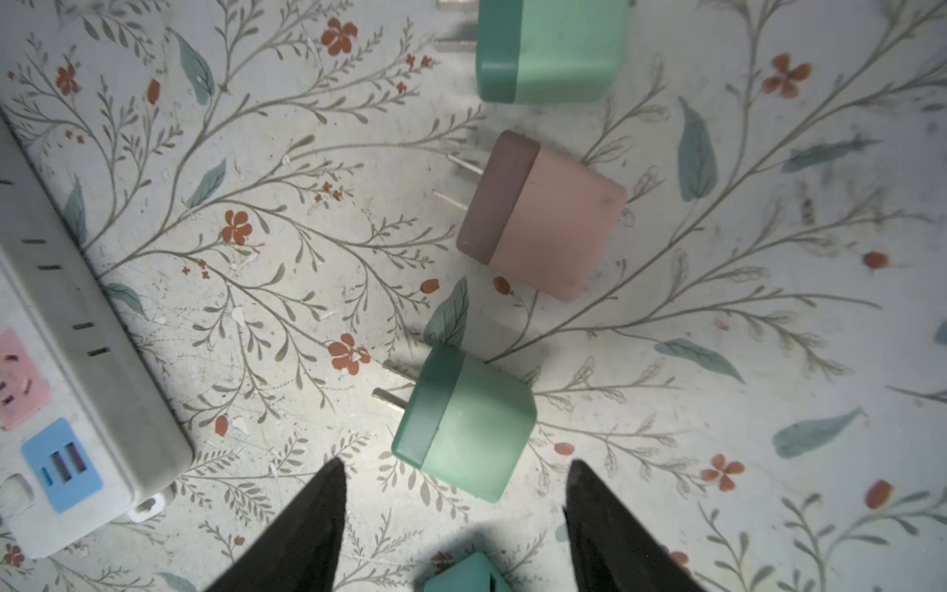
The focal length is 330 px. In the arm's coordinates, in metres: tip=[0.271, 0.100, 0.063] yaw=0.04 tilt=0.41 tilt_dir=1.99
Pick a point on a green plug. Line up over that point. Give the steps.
Green plug: pixel (463, 425)
Spot straight below the gripper: (464, 428)
Gap right in the picture ≈ -0.001 m
Gap up in the picture ≈ 0.001 m
Picture right, in the arm's axes = (cos(yaw), sin(yaw)) = (cos(0.04), sin(0.04)) = (0.999, 0.040)
Picture up, in the arm's axes = (-sin(yaw), cos(yaw)) = (-0.040, 0.999)
Move = gap right * picture right + gap up * picture up = -0.001 * (0.999, 0.040) + 0.001 * (-0.040, 0.999) = (-0.001, 0.001) m
Target = tip + move = (0.271, 0.100) + (-0.001, 0.001) = (0.270, 0.101) m
Length of the move = sqrt((-0.001)^2 + 0.001^2) = 0.001 m
Lined up before the move (within 0.02 m)? 0.001 < 0.02, so yes
